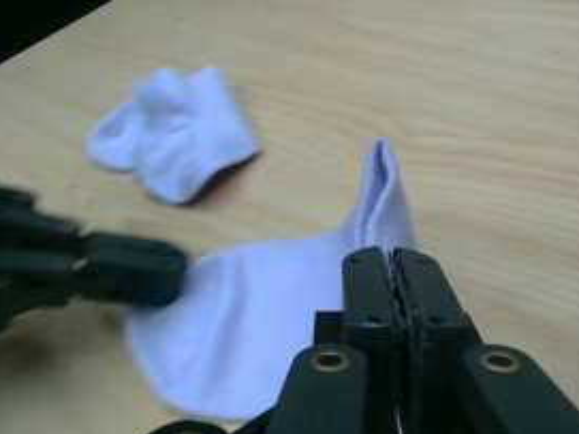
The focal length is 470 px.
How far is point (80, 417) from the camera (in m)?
0.177
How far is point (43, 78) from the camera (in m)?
0.416
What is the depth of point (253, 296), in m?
0.194
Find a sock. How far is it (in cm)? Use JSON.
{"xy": [174, 135], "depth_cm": 26.7}
